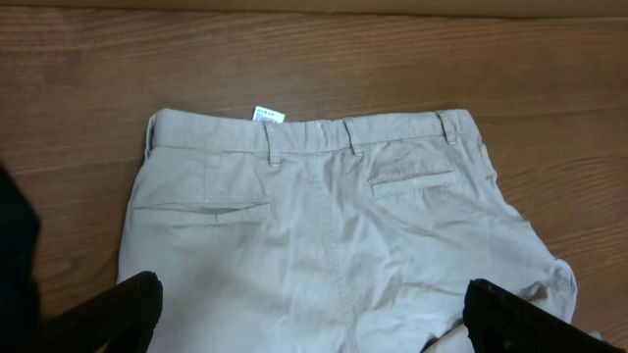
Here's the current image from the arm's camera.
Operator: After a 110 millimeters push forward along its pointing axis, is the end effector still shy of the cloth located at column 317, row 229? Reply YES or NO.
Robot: YES
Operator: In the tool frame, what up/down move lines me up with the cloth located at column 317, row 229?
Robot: down: 157 millimeters
